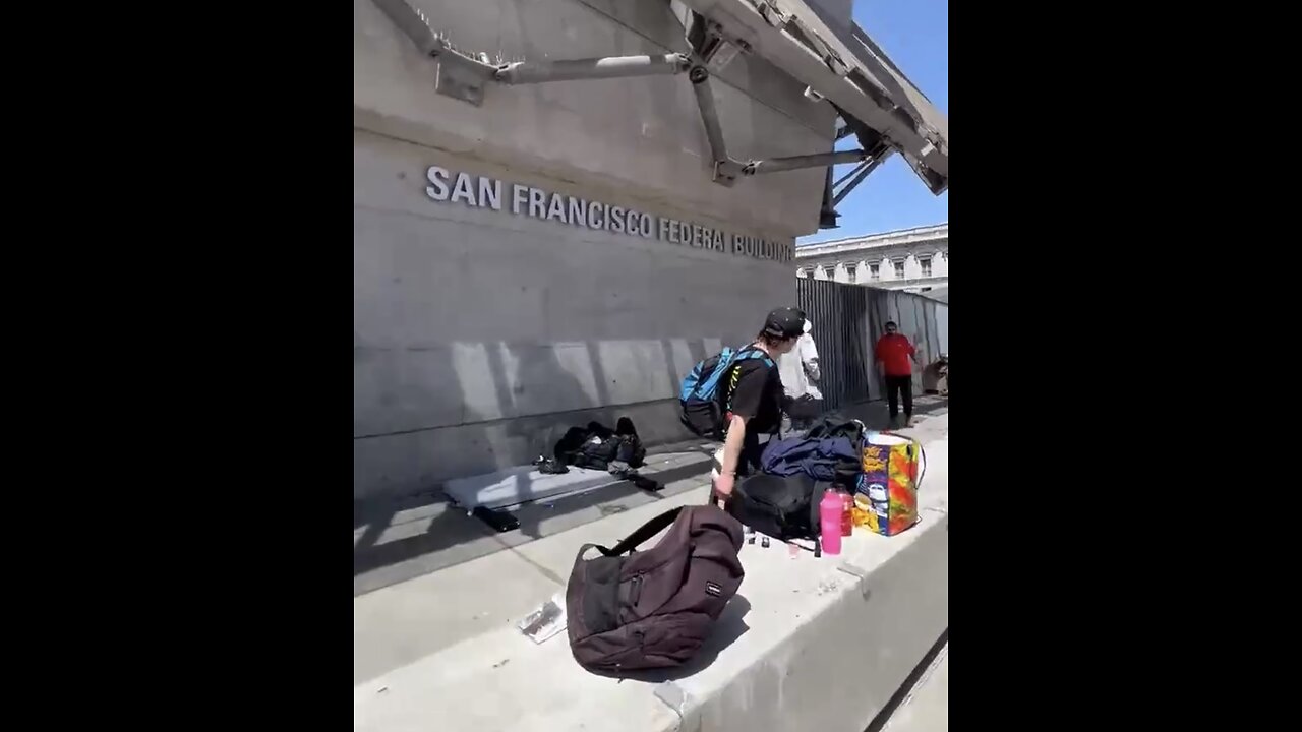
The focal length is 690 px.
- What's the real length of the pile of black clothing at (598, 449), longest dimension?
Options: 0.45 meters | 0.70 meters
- 0.70 meters
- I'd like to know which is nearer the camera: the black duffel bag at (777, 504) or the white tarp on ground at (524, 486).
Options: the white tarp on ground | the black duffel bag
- the black duffel bag
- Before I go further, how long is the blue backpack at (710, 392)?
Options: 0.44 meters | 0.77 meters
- 0.44 meters
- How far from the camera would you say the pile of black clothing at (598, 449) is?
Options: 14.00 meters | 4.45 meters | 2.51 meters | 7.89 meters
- 4.45 meters
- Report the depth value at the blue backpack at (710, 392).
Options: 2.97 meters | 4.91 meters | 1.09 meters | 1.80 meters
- 2.97 meters
